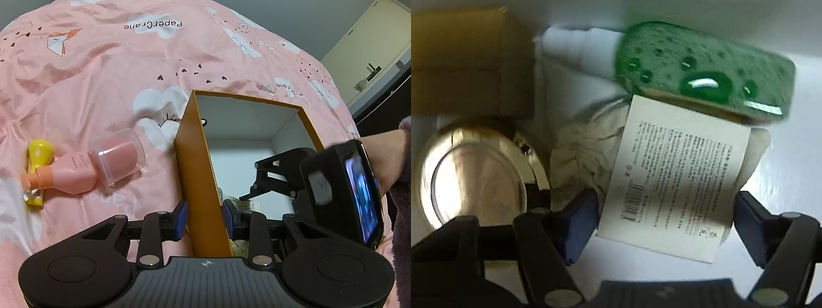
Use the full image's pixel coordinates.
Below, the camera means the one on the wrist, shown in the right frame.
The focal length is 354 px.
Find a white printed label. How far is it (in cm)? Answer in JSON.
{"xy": [673, 177], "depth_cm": 14.9}
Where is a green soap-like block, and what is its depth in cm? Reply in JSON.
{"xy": [706, 74], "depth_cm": 15.3}
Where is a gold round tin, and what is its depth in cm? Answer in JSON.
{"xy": [478, 173], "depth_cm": 15.6}
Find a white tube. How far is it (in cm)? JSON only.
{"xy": [584, 48], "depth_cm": 17.6}
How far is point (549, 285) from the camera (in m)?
0.060
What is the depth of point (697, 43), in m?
0.152
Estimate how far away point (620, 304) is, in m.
0.052
